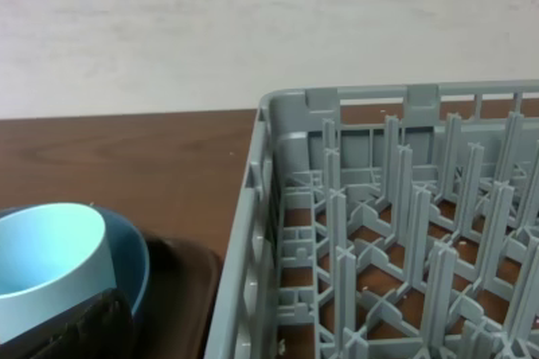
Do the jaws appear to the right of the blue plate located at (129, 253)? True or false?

true

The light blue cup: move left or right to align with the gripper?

right

